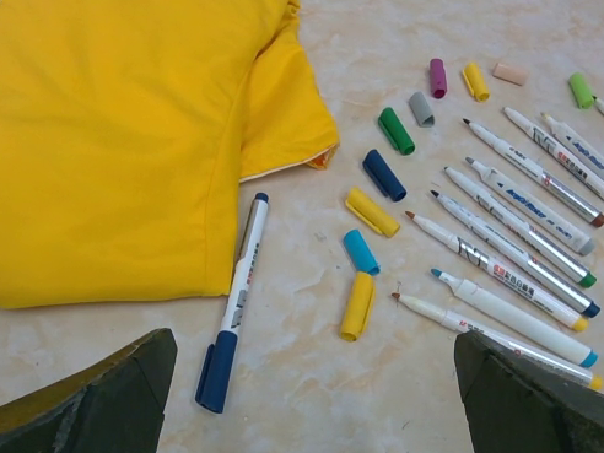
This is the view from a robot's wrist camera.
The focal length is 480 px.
gripper tip distance to the pen at (217,363)	107 mm
the yellow T-shirt at (95,120) fingertip range	194 mm
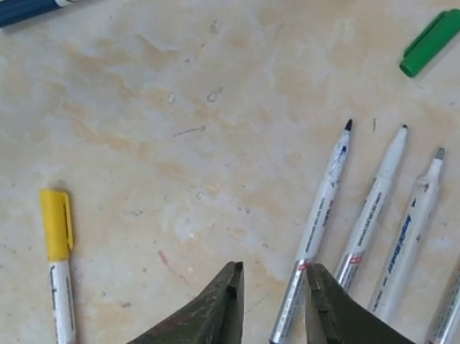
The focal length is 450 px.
gripper tip distance to the white pen at (332,174)	107 mm
the yellow-capped pen at (54,202) fingertip range	167 mm
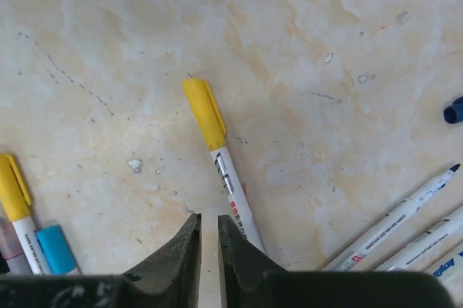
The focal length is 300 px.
gripper tip distance to the blue cap at (52,241)	104 mm
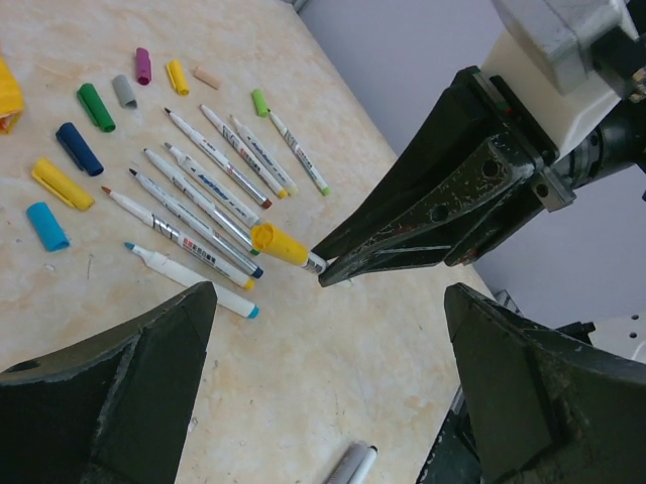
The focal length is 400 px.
gripper tip distance to the blue cap at (41,217)	203 mm
